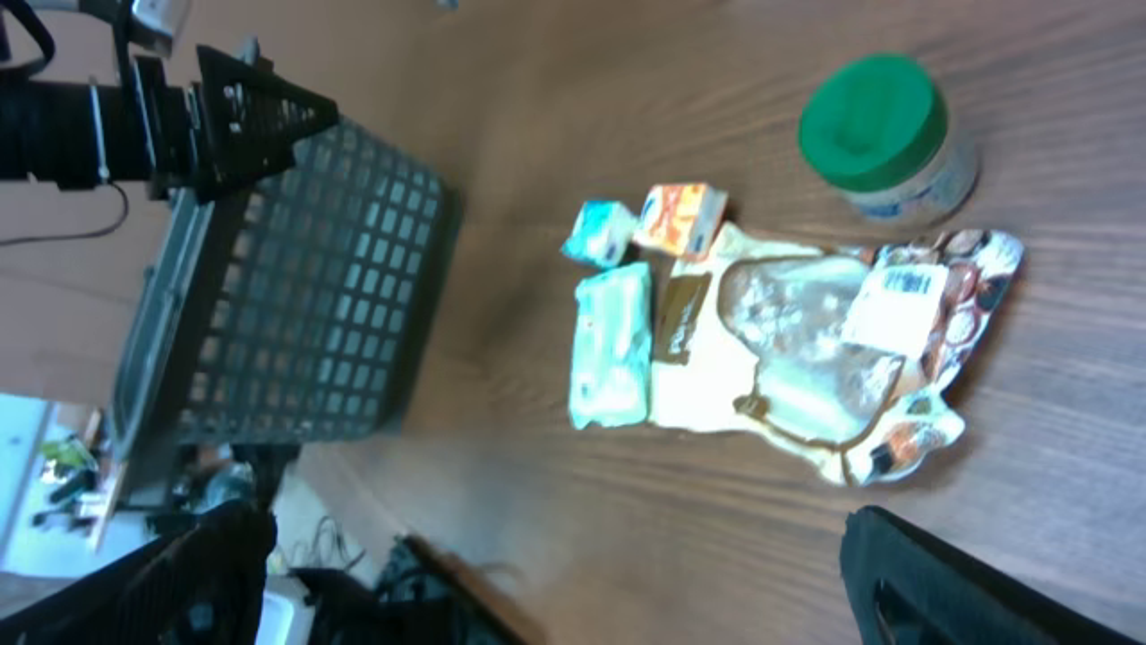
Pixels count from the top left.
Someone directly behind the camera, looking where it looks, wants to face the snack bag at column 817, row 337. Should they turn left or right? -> right
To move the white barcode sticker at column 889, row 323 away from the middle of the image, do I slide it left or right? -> right
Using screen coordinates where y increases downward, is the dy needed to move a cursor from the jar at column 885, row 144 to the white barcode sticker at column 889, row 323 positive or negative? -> positive
